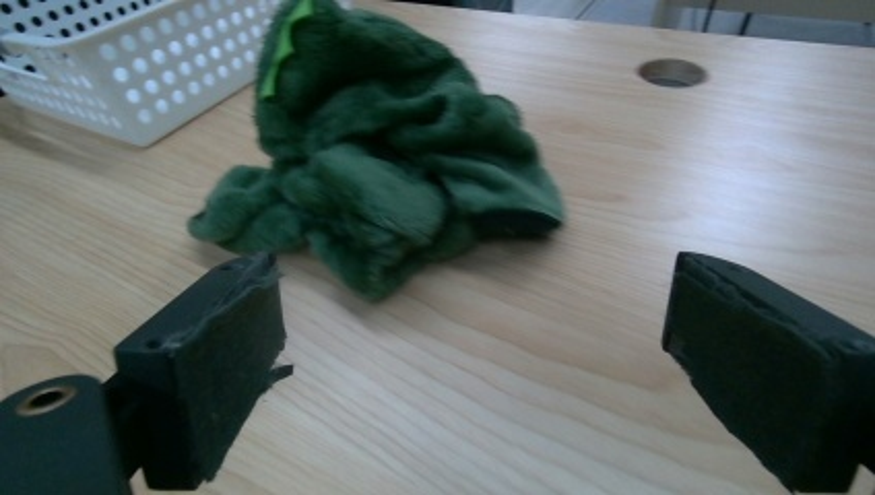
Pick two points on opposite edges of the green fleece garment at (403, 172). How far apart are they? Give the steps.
True size ~ 15.2 cm
Edges: (257, 112), (545, 232)
Size in pixels = sqrt((545 - 257)**2 + (232 - 112)**2) = 312 px
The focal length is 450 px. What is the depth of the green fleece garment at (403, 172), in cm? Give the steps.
Distance from the camera = focal length * true size / size in pixels = 450 * 15.2 / 312 = 21.9 cm
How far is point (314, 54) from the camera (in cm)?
19.1
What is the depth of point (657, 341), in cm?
18.6
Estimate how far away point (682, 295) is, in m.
0.09
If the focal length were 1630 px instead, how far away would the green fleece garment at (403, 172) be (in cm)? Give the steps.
Distance from the camera = focal length * true size / size in pixels = 1630 * 15.2 / 312 = 79.4 cm
